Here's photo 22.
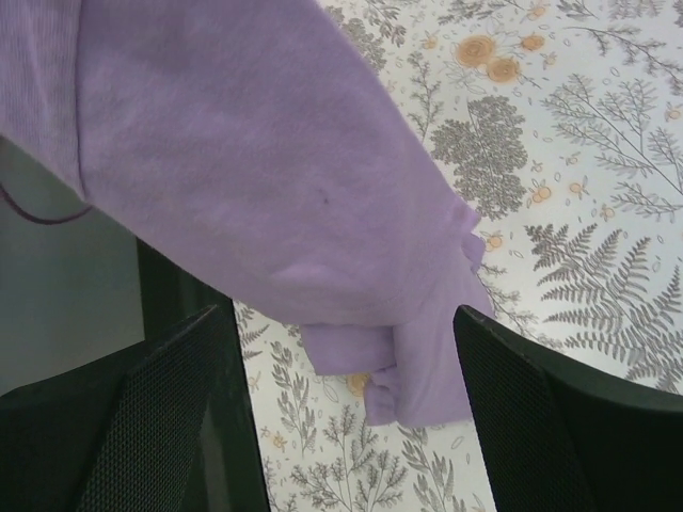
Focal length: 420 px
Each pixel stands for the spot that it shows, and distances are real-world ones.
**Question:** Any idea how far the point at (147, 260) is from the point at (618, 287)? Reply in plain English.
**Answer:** In the real scene, the point at (147, 260) and the point at (618, 287) are separated by 499 millimeters, point to point.

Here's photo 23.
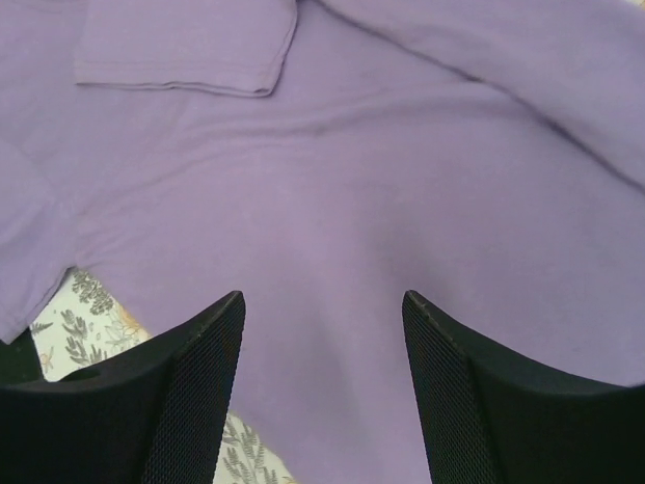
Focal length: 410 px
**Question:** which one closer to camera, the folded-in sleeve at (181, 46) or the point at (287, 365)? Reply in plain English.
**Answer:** Comparing how far the folded-in sleeve at (181, 46) and the point at (287, 365) are from the camera, the nearer is the point at (287, 365).

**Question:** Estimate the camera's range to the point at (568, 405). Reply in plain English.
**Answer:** The distance between the camera and the point at (568, 405) comes out to 47 millimeters.

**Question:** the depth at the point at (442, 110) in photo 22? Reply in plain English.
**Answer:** Seen from the camera, the point at (442, 110) in photo 22 lies at a depth of 428 millimeters.

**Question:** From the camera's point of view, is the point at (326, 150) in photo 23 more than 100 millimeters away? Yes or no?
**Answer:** yes

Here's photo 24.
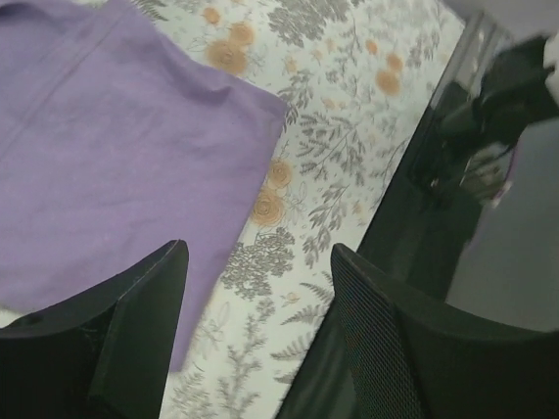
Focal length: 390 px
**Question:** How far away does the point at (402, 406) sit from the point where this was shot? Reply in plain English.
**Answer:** The z-distance from the camera to the point at (402, 406) is 76 millimeters.

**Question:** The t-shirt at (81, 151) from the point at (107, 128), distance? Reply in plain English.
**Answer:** Taking depth into account, the t-shirt at (81, 151) and the point at (107, 128) are 31 millimeters apart.

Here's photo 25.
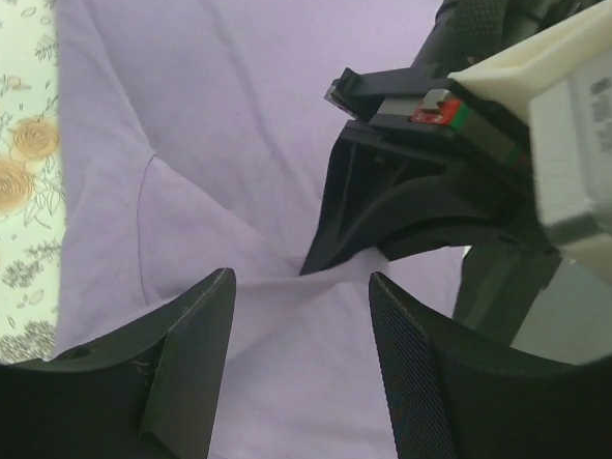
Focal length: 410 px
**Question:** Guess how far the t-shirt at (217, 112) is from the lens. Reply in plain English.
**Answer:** The distance between the lens and the t-shirt at (217, 112) is 353 millimeters.

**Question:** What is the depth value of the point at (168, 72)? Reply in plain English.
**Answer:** Looking through the camera, the point at (168, 72) is about 337 millimeters away.

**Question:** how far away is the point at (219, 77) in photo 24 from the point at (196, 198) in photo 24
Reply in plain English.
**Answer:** Measured in 3D, the distance from the point at (196, 198) in photo 24 to the point at (219, 77) in photo 24 is 136 millimeters.

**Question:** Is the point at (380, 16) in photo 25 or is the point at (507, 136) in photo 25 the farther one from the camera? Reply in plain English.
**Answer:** Of the point at (380, 16) in photo 25 and the point at (507, 136) in photo 25, the one with the larger depth is the point at (380, 16) in photo 25.

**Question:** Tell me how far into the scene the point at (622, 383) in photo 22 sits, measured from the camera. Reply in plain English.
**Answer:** The point at (622, 383) in photo 22 has a depth from the camera of 82 millimeters.

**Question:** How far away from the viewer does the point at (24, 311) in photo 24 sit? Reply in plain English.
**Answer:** The point at (24, 311) in photo 24 lies at roughly 274 millimeters from the camera.

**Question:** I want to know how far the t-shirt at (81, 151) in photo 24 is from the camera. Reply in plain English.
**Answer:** The t-shirt at (81, 151) in photo 24 appears at a camera distance of 323 millimeters.

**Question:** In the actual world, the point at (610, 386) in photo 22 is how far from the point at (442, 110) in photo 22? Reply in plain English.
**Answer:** The distance of the point at (610, 386) in photo 22 from the point at (442, 110) in photo 22 is about 396 millimeters.

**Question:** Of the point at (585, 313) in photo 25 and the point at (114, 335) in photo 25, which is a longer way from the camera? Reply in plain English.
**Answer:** As for the point at (585, 313) in photo 25 and the point at (114, 335) in photo 25, the farther away is the point at (585, 313) in photo 25.

